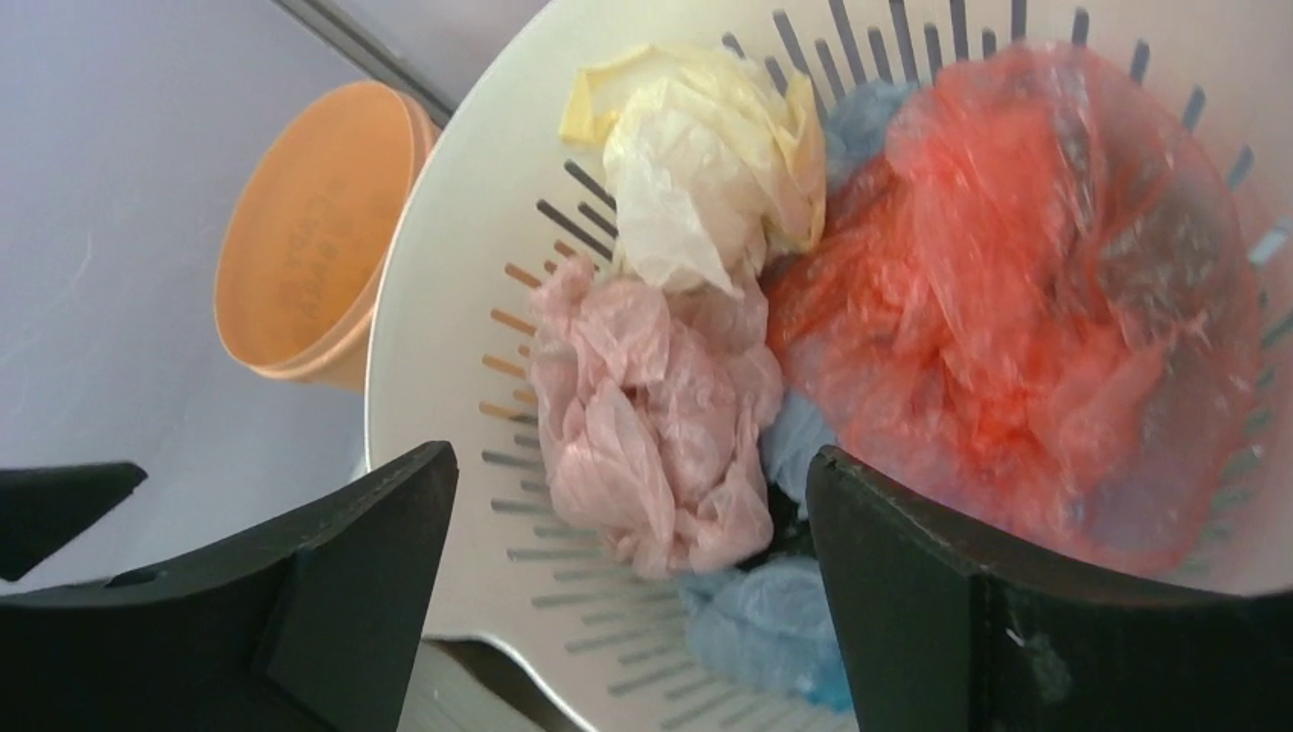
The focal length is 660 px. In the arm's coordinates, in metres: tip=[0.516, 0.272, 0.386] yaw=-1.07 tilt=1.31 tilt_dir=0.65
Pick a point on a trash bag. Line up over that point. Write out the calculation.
Trash bag: pixel (1011, 321)
Going straight down, the gripper lands at: (781, 528)
Offset right in the picture ≈ 0.089 m
Offset up in the picture ≈ 0.067 m
Picture right, in the arm's axes = (cos(yaw), sin(yaw)) = (cos(-1.07), sin(-1.07)) = (0.480, -0.877)
Picture up, in the arm's axes = (-sin(yaw), cos(yaw)) = (0.877, 0.480)
Move = offset right * picture right + offset up * picture up = 0.089 * (0.480, -0.877) + 0.067 * (0.877, 0.480) = (0.101, -0.046) m
Goal = tip + move = (0.516, 0.272) + (0.101, -0.046) = (0.617, 0.226) m
Length of the move = sqrt(0.101^2 + (-0.046)^2) = 0.111 m
Lined up before the move (within 0.02 m)? 0.111 >= 0.02, so no
